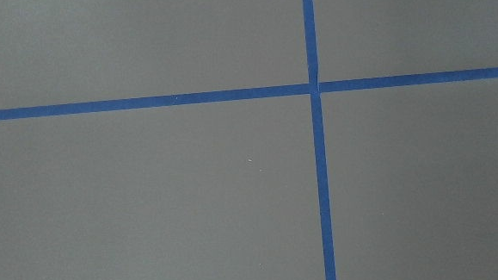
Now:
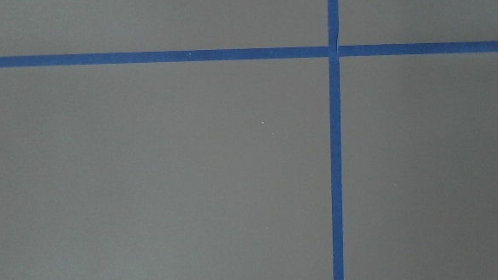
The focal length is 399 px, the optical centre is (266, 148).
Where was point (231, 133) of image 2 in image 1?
[220, 172]
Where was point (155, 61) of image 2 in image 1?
[143, 107]
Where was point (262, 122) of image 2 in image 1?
[250, 160]
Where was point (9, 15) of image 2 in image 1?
[3, 70]
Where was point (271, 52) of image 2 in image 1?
[254, 92]
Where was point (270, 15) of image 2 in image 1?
[251, 56]
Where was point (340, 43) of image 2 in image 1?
[320, 80]
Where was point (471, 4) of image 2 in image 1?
[445, 36]
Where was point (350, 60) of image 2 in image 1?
[331, 95]
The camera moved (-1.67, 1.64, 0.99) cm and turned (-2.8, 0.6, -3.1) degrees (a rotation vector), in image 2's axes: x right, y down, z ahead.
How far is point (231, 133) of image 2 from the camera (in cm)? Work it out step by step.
Match in image 1: (220, 172)
Lens distortion: small
With the camera's turn undone = (220, 172) rotated by (2.8, -0.6, 3.1) degrees = (215, 150)
Shift in y = 150 - 133 = 17 px
Pixels from centre = 150 - 148 = 2 px
Depth = (focal length * move down - pixels from centre * move ahead) / shift = (399 * 1.64 - 2 * 0.99) / 17 = (654.36 - 1.98) / 17 = 652.38 / 17 = 38.4 cm
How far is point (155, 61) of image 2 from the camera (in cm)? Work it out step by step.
Match in image 1: (143, 107)
Lens distortion: small
With the camera's turn undone = (143, 107) rotated by (2.8, -0.6, 3.1) degrees = (141, 80)
Shift in y = 80 - 61 = 19 px
Pixels from centre = 80 - 148 = -68 px
Depth = (focal length * move down - pixels from centre * move ahead) / shift = (399 * 1.64 - (-68) * 0.99) / 19 = (654.36 - (-67.32)) / 19 = 721.68 / 19 = 38.0 cm
